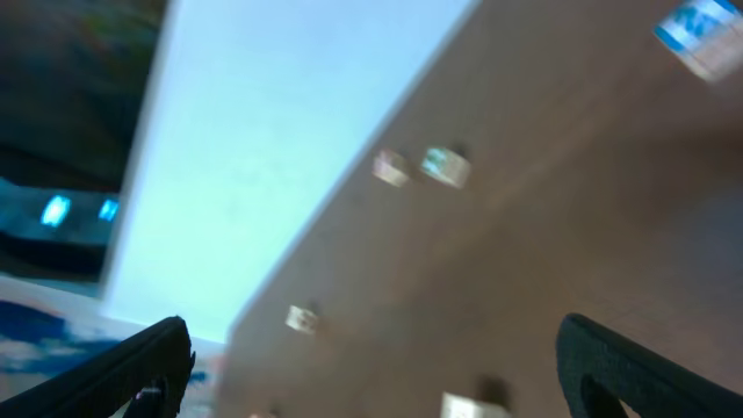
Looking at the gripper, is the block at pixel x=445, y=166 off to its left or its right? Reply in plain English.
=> The answer is right.
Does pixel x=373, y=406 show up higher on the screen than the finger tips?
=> No.
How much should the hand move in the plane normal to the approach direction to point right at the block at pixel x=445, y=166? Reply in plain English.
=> It's 7.8 cm to the right and 5.4 cm down in the gripper's frame.
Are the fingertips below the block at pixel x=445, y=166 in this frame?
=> Yes.
